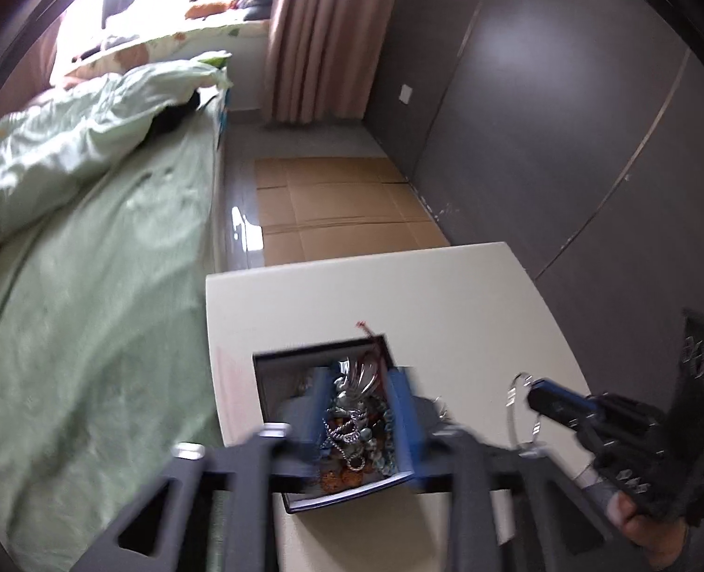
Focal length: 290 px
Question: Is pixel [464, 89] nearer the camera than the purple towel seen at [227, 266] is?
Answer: I can't find the purple towel in this picture.

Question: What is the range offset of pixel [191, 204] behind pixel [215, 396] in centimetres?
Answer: 14.0 centimetres

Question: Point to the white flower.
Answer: I don't see a white flower.

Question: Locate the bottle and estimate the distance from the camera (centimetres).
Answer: I'd need a view that shows the bottle, and this one doesn't.

